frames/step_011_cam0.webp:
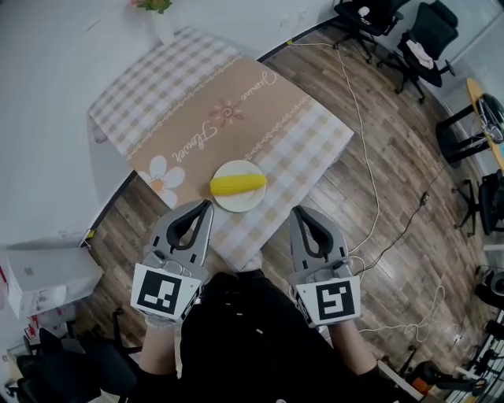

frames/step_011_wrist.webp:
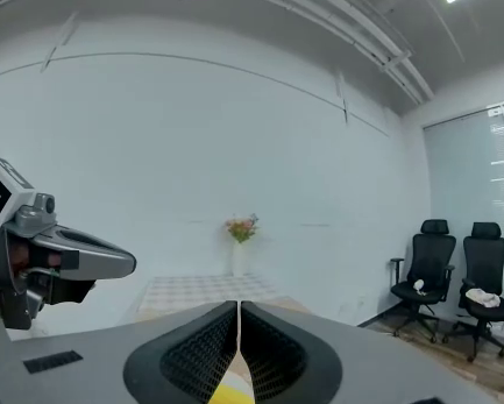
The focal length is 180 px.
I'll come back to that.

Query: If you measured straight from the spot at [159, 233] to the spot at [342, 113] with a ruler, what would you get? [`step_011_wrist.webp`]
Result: 1730 mm
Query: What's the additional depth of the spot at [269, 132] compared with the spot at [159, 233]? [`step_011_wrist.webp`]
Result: 278 mm
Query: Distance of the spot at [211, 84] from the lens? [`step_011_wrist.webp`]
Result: 1009 mm
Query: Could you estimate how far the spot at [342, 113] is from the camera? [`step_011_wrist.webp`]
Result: 1427 mm
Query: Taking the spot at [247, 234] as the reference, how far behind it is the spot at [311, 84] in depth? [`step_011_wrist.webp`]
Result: 413 mm
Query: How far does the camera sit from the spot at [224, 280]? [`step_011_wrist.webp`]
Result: 850 mm
